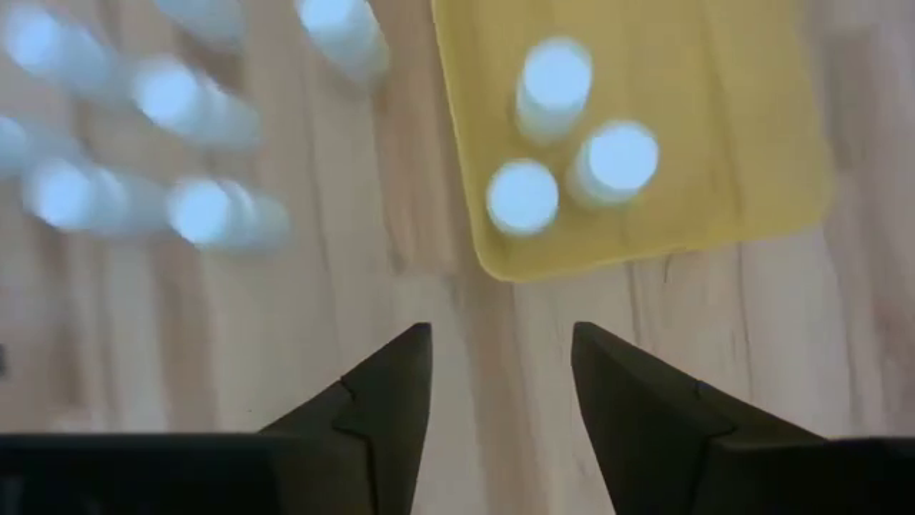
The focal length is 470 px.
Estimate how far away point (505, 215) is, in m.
0.243
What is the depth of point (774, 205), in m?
0.301
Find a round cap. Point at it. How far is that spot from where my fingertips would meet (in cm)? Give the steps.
Where the fingertips would meet: at (503, 338), depth ≈ 10.9 cm
Round cap: at (522, 195), depth ≈ 24.2 cm
Forward = object depth − fingertip depth = 24.2 − 10.9 = 13.3 cm
Right of the fingertips ≈ 2.3 cm
Down from the fingertips ≈ -5.2 cm
Distance = √(forward² + right² + down²) = √(13.3² + 2.3² + (-5.2)²) = 14.5 cm
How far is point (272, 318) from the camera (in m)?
0.325
